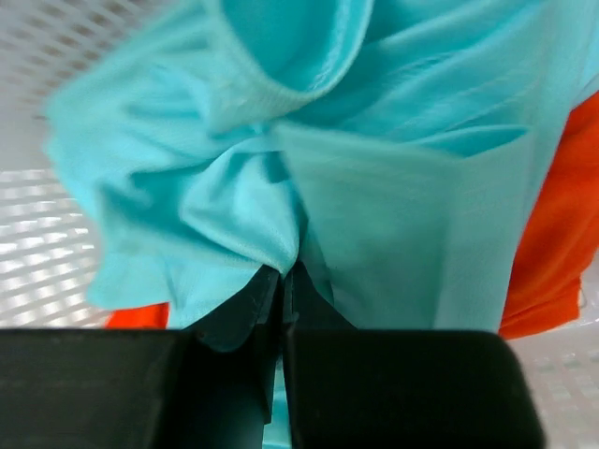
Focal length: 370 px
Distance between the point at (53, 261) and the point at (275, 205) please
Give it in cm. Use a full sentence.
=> The segment joining the point at (53, 261) and the point at (275, 205) has a length of 24.7 cm.
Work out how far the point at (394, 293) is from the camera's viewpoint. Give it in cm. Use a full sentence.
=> From where the picture was taken, the point at (394, 293) is about 13.4 cm away.
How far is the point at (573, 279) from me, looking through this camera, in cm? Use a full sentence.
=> From the lens, the point at (573, 279) is about 14.7 cm away.
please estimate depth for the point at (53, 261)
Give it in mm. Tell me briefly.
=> The point at (53, 261) is at a depth of 292 mm.
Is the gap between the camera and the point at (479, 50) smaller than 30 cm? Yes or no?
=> Yes.
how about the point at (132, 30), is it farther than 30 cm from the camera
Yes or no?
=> No.
